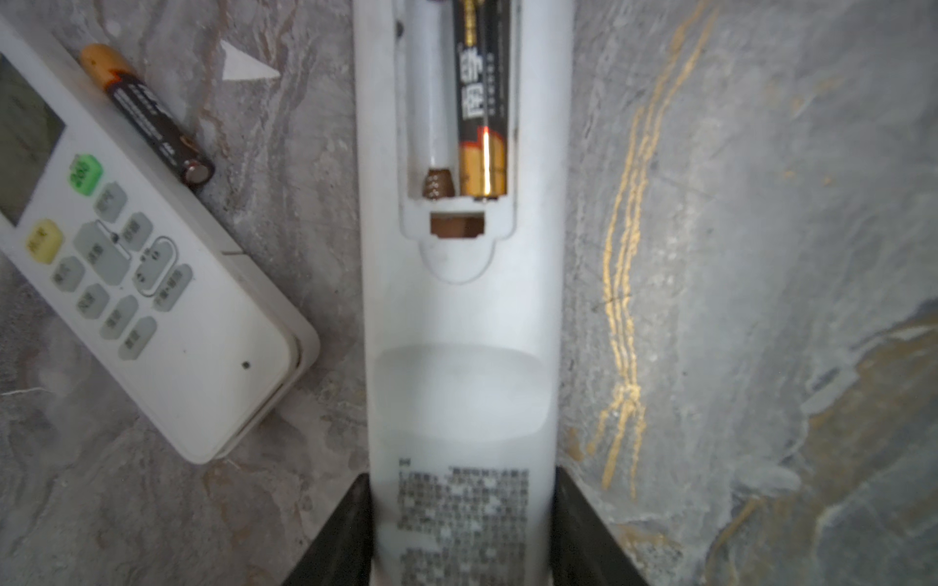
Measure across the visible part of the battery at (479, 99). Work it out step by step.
True size: about 1.1 cm
Edge pixels: (457, 99), (507, 99)
Size in the image = 507 - 457 = 50 px
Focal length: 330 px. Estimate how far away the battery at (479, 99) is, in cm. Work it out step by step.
Distance = focal length * true size / size in the image = 330 * 1.1 / 50 = 7.3 cm
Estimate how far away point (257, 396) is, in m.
0.093
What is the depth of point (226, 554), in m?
0.128
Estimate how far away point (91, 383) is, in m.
0.126
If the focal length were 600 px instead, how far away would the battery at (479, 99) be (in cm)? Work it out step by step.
Distance = focal length * true size / size in the image = 600 * 1.1 / 50 = 13.2 cm
